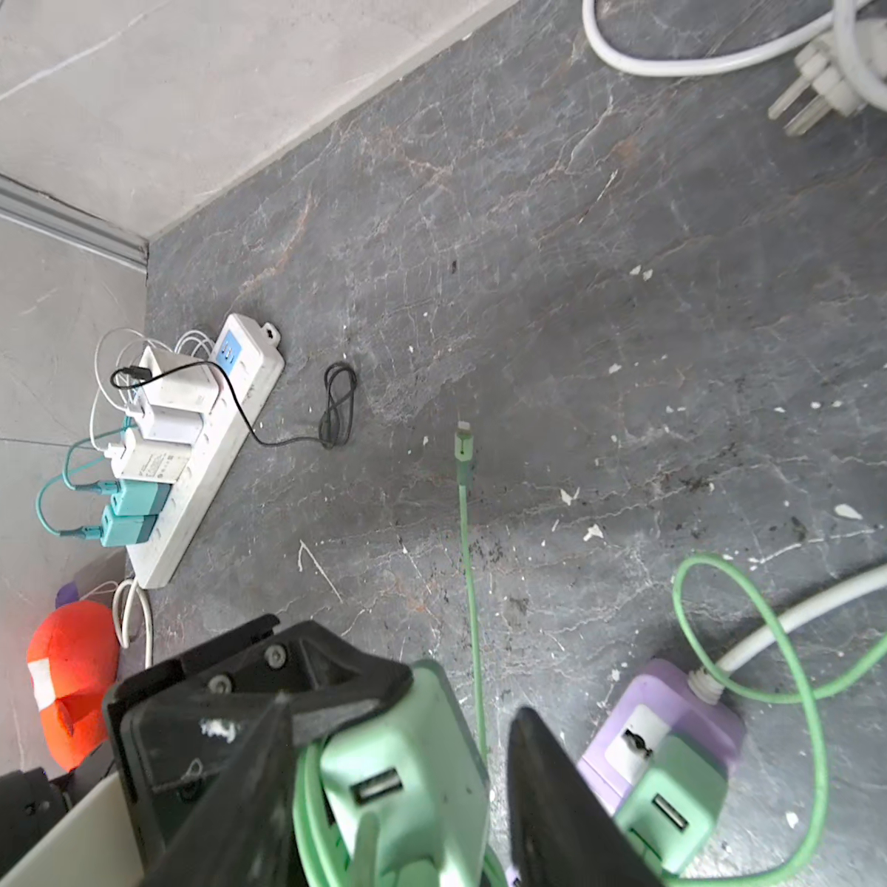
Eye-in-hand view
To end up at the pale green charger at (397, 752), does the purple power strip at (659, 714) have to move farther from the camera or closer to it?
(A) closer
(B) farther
(A) closer
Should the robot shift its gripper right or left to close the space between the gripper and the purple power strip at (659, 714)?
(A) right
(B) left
(A) right
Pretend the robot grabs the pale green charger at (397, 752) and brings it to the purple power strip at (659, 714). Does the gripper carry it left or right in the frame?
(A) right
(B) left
(A) right
